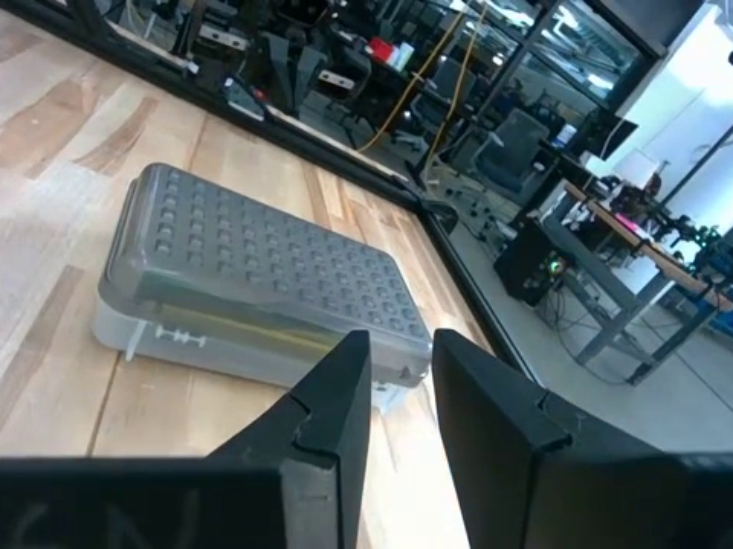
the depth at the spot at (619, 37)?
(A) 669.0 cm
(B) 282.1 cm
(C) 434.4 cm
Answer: C
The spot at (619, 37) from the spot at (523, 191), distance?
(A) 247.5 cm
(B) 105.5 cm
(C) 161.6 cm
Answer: C
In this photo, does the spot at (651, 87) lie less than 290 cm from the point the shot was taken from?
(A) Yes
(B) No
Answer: B
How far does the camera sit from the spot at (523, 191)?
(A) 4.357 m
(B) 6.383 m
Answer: A
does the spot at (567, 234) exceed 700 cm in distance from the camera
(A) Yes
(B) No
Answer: B
